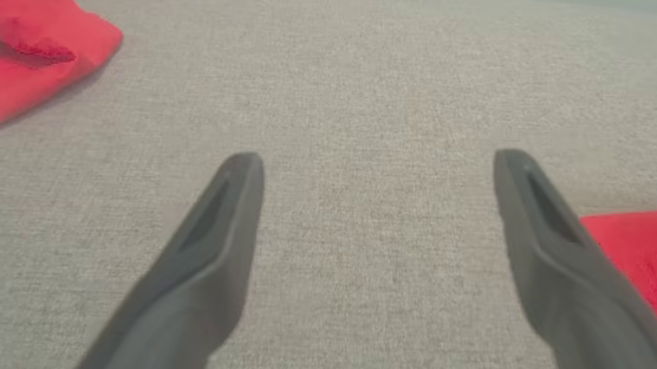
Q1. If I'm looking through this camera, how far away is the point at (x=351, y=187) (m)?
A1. 0.267 meters.

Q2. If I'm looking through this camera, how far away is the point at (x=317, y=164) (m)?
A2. 0.277 meters.

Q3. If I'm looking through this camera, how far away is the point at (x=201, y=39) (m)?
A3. 0.360 meters.

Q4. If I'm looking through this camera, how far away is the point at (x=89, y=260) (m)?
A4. 0.236 meters.

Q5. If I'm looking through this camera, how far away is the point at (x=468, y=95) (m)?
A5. 0.329 meters.

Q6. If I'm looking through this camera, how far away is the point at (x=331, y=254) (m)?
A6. 0.241 meters.

